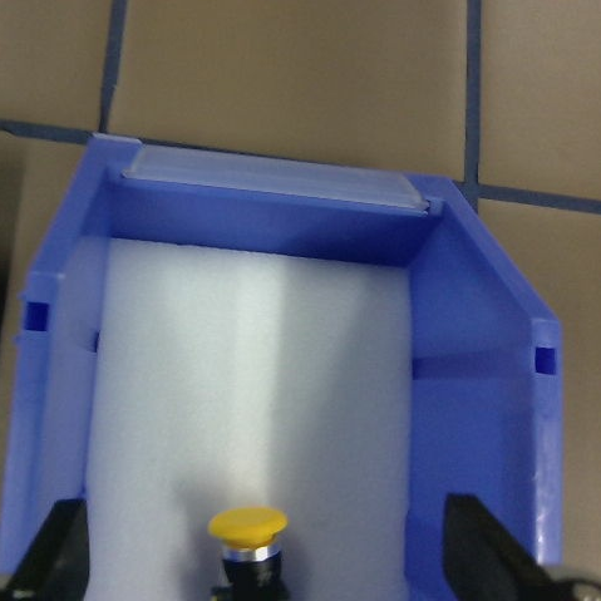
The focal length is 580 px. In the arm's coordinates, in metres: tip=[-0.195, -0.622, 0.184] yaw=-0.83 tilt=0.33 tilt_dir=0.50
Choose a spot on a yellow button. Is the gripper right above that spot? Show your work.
Yellow button: pixel (249, 526)
Spot straight below the gripper: (220, 469)
Gap right in the picture ≈ 0.012 m
Gap up in the picture ≈ -0.026 m
Picture right, in the arm's axes = (cos(yaw), sin(yaw)) = (cos(-0.83), sin(-0.83)) = (0.675, -0.738)
Picture up, in the arm's axes = (-sin(yaw), cos(yaw)) = (0.738, 0.675)
Move = gap right · picture right + gap up · picture up = 0.012 · (0.675, -0.738) + (-0.026) · (0.738, 0.675) = (-0.011, -0.026) m
New position = tip + move = (-0.195, -0.622) + (-0.011, -0.026) = (-0.206, -0.648) m
Length of the move = √((-0.011)² + (-0.026)²) = 0.028 m
Lined up (within 0.02 m)? 0.028 ≥ 0.02, so no
